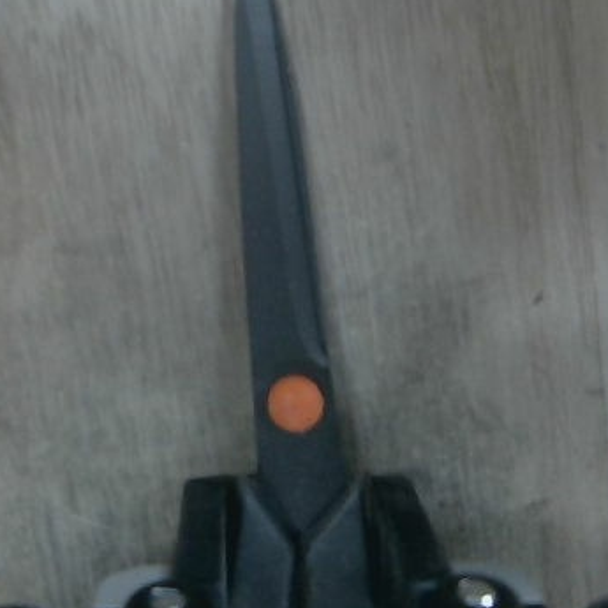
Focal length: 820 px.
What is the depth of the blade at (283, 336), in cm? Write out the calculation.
Actual size: about 9.2 cm
Endpoints: (237, 7), (310, 525)
Size in the image = sqrt((310 - 237)^2 + (525 - 7)^2) = 523 px
Distance from the camera = focal length * actual size / size in the image = 820 * 9.2 / 523 = 14.4 cm
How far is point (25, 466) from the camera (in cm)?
14.9
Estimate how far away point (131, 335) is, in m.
0.148
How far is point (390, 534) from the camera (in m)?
0.135
